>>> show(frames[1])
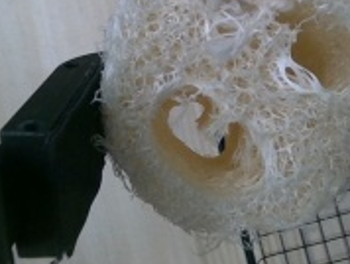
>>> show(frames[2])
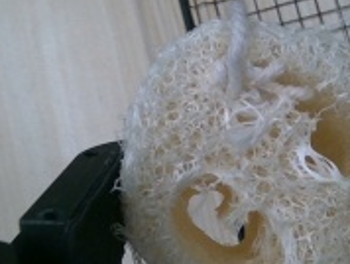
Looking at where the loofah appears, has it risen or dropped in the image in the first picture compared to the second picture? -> Risen
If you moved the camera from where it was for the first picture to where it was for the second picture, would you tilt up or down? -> Up
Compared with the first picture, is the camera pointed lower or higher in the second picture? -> Higher
